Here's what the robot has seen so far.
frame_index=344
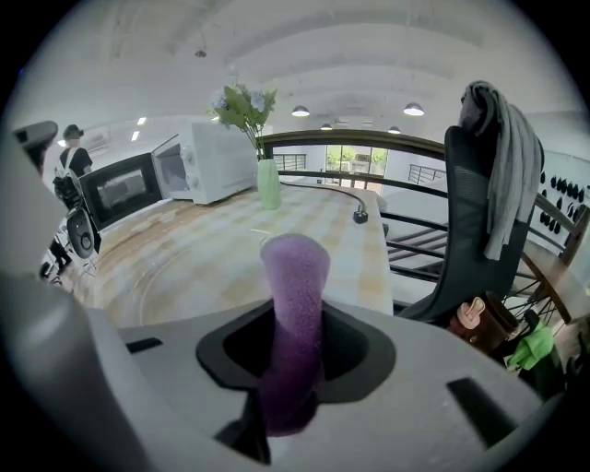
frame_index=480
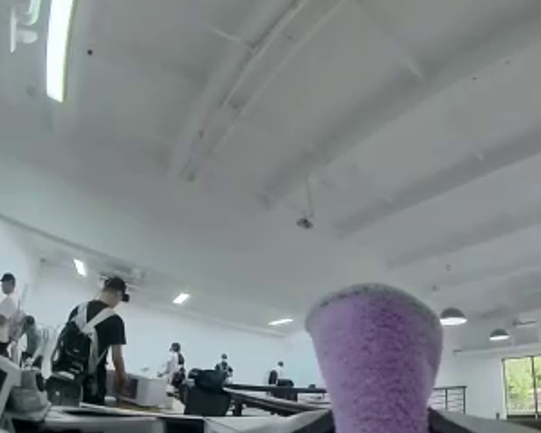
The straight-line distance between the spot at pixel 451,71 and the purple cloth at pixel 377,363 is 2.710m.
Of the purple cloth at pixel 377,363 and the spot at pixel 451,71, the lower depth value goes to the purple cloth at pixel 377,363.
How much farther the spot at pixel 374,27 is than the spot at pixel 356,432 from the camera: 1.865m.
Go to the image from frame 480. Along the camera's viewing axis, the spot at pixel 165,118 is 3.131m out.
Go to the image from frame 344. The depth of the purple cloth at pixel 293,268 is 0.090m.
